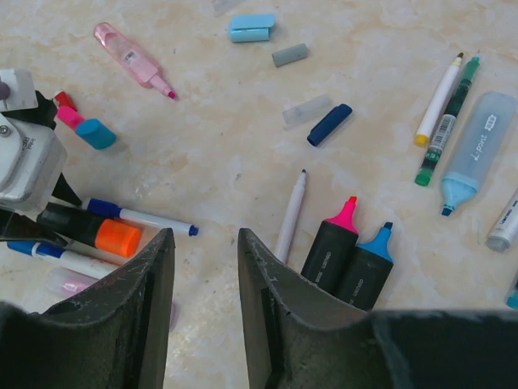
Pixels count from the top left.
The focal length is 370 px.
Along the tool axis, the thin white pen seen at (297, 193) sits beyond the tool tip by 103 mm.
The left-right offset of the pink highlighter seen at (139, 65) with respect to the end effector is 71 mm left.
For the fingertips to be even with the pink highlighter seen at (139, 65), the arm must advance 249 mm.
Only counting the approach direction, the light blue cap seen at (92, 129) is forward of the fingertip plane by 176 mm.
The side offset from the fingertips to the dark blue cap seen at (339, 112) works out to 105 mm right.
From the fingertips, the distance to the orange cap seen at (116, 236) comes to 179 mm.
